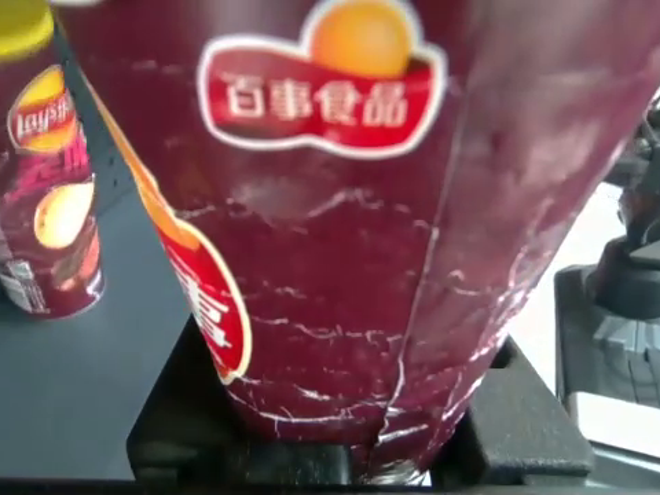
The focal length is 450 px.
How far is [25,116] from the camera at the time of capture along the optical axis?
216 millimetres

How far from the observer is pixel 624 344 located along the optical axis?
1.548 ft

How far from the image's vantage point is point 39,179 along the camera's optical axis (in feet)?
0.788

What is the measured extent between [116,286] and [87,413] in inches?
4.15

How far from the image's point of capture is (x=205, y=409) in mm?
73

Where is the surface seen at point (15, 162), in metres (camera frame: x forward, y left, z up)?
(0.226, 0.166, 0.045)

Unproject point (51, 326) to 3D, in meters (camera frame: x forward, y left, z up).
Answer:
(0.310, 0.200, -0.057)

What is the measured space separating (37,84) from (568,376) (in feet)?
1.585

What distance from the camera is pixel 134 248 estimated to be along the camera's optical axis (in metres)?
0.381

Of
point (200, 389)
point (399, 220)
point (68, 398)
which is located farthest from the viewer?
point (68, 398)

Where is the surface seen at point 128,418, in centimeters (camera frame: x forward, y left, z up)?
(27.5, 12.7, -10.8)

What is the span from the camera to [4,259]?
0.266 m

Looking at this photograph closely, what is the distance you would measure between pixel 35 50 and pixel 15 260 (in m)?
0.132

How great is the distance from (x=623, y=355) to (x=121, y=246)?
0.488 meters

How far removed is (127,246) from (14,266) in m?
0.111

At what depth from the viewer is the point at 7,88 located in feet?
0.666

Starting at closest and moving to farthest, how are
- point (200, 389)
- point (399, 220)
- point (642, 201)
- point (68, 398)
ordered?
point (399, 220)
point (200, 389)
point (68, 398)
point (642, 201)

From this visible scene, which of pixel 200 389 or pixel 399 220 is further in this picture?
pixel 200 389

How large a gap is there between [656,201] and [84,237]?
16.90 inches

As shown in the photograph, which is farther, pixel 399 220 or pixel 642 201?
pixel 642 201

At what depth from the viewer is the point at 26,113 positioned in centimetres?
21.6

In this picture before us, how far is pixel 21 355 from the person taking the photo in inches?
11.46

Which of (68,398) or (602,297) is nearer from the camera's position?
(68,398)
